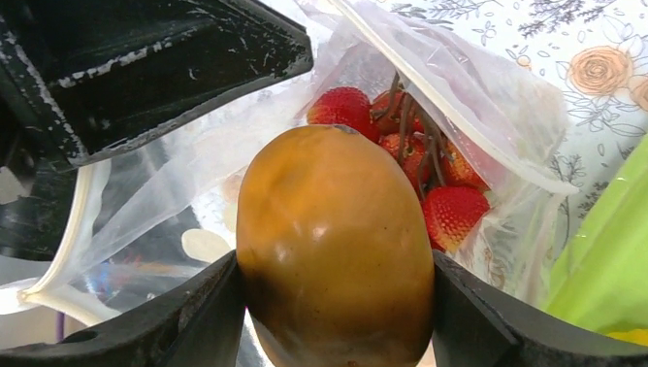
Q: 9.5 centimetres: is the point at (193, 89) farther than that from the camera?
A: yes
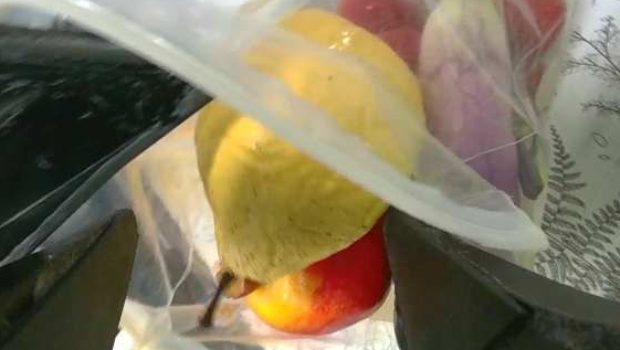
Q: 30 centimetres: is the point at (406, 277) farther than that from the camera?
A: no
